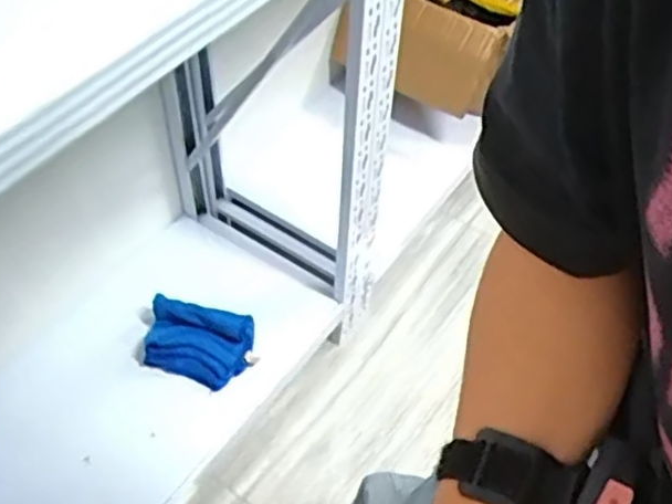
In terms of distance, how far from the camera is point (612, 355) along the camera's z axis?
1.245 ft

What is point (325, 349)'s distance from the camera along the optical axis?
146.9cm

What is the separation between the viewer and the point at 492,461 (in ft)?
1.173

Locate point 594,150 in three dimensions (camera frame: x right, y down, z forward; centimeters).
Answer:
(11.1, -4.4, 32.4)

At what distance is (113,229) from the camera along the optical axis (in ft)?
4.470

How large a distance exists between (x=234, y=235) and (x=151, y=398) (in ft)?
1.445

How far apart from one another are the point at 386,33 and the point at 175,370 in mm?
660

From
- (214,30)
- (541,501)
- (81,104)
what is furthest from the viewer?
(214,30)

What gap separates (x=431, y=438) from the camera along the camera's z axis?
4.316 feet

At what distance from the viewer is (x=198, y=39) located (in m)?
0.668

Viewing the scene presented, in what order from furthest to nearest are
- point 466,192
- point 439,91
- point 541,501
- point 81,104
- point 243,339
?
point 466,192
point 439,91
point 243,339
point 81,104
point 541,501

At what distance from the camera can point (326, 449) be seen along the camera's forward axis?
1.340 meters

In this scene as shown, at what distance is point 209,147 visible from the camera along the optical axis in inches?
55.05

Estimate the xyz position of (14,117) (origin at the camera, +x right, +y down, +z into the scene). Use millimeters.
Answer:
(-572, -239, 1306)

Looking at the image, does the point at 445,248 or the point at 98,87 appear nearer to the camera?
the point at 98,87

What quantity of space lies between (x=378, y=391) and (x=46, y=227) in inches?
26.26

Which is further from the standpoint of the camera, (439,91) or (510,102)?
(439,91)

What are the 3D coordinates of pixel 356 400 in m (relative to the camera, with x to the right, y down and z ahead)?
(0.038, 0.281, 1.404)

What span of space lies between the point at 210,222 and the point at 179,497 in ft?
1.899

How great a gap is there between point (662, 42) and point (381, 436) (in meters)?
1.157

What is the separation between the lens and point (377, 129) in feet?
3.694

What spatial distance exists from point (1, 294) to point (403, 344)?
747 mm

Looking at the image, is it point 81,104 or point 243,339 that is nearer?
point 81,104
